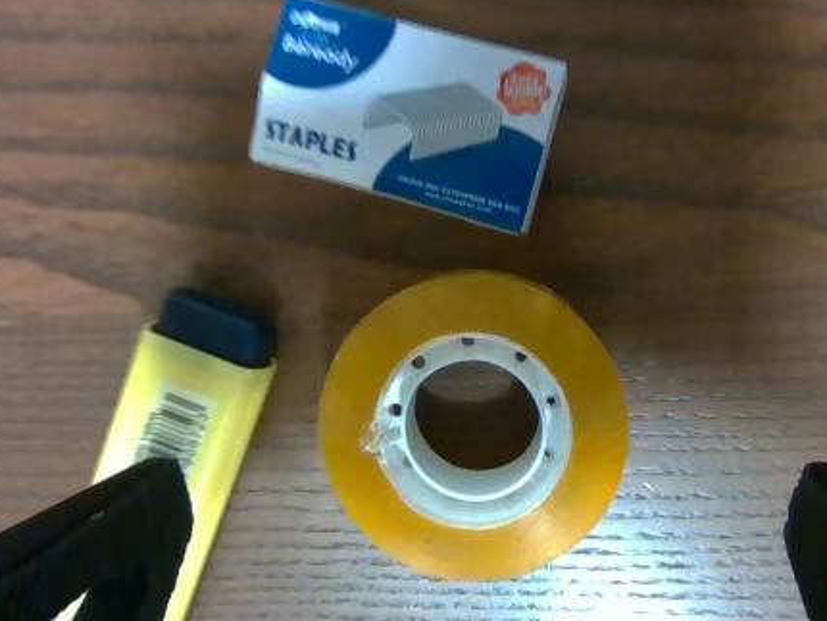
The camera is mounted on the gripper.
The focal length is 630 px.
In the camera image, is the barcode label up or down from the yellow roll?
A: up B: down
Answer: A
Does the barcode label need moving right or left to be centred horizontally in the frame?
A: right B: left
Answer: A
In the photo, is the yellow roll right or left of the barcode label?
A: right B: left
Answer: A
